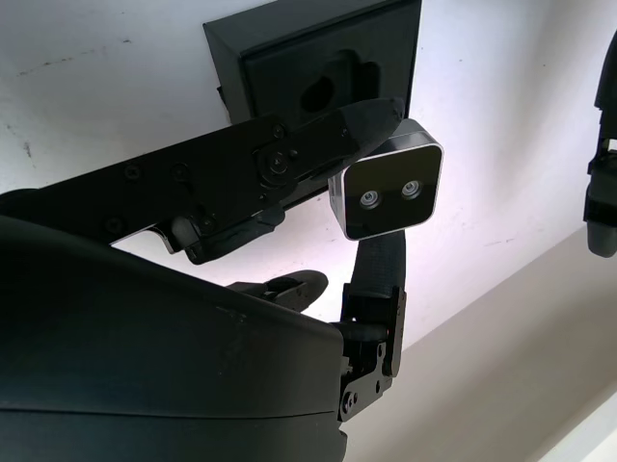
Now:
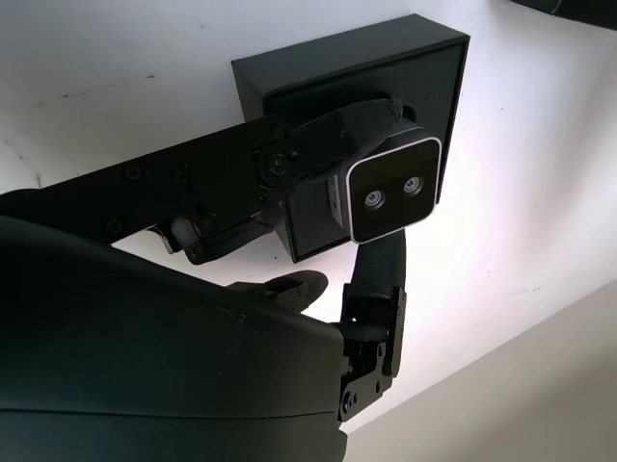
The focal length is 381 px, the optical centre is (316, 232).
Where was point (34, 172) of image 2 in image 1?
[22, 141]
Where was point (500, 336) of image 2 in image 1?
[478, 287]
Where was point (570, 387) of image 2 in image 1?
[544, 330]
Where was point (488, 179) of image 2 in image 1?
[456, 132]
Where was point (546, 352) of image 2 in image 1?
[521, 300]
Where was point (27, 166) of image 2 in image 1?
[15, 136]
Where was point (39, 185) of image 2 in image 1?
[28, 154]
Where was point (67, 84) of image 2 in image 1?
[46, 52]
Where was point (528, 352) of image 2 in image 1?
[505, 302]
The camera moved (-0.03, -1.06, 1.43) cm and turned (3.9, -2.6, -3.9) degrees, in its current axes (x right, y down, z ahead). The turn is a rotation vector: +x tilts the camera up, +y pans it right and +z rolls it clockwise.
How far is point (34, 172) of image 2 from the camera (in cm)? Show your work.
Match in image 1: (22, 141)
Lens distortion: small
Corrected for the turn = (22, 141) rotated by (-3.9, 2.6, 3.9) degrees = (58, 152)
Parallax in x = 58 − 34 = 24 px
Pixels from centre = 58 − 316 = -258 px
Depth = (focal length × move right − pixels from centre × move ahead) / parallax = (381 × (-0.03) − (-258) × 1.43) / 24 = (-11.43 − (-368.94)) / 24 = 357.51 / 24 = 14.9 cm
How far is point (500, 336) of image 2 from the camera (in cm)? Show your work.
Match in image 1: (478, 287)
Lens distortion: small
Corrected for the turn = (478, 287) rotated by (-3.9, 2.6, 3.9) degrees = (496, 327)
Parallax in y = 327 − 336 = -9 px, too small to triangulate
Depth by eye ≈ 58.7 cm
